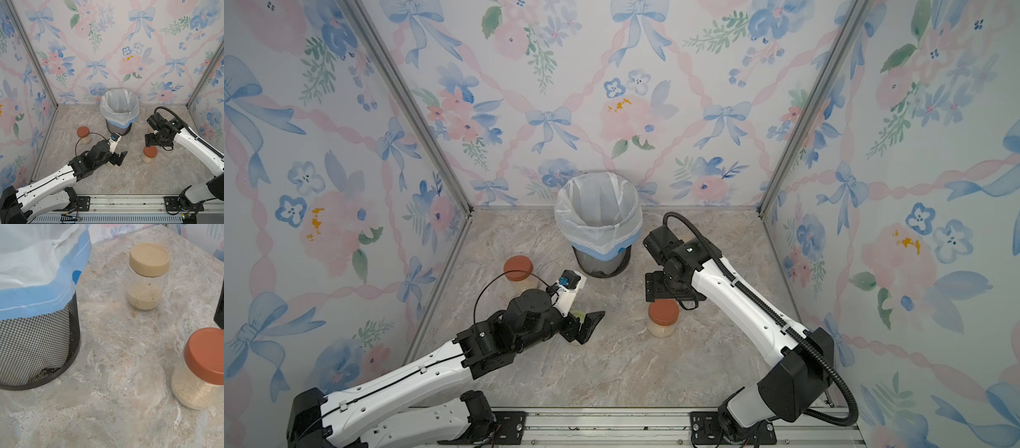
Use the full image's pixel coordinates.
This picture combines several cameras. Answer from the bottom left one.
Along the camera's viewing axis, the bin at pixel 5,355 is 0.28 metres out.
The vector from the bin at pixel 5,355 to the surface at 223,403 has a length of 0.35 metres.
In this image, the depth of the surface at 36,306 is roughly 0.18 metres.
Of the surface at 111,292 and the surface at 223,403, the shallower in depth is the surface at 223,403.
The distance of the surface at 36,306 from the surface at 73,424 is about 0.20 metres.
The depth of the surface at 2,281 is 0.17 metres.
